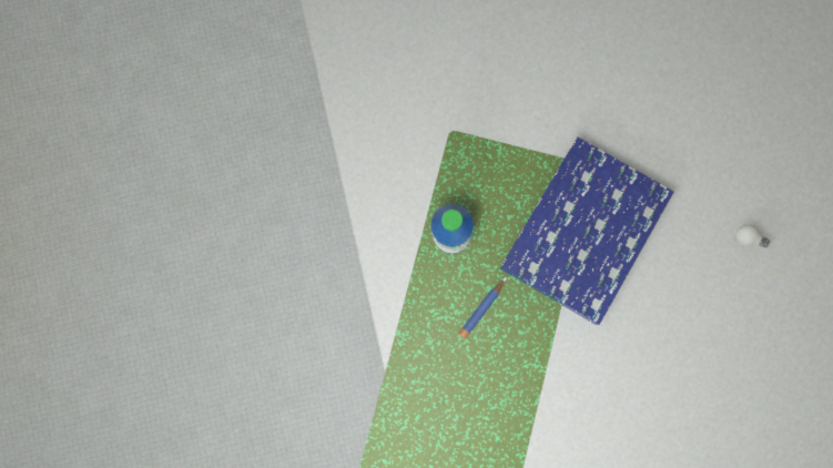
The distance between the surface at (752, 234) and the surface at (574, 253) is 0.298 m.
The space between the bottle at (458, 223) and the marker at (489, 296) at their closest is 0.080 m.
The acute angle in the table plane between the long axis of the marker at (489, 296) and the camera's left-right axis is 52 degrees.
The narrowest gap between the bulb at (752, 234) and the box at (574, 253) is 0.126 m.
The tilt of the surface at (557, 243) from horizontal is 0 degrees.
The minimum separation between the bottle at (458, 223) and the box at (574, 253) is 0.065 m.
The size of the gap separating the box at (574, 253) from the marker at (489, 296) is 0.007 m.
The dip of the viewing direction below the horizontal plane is 80 degrees.
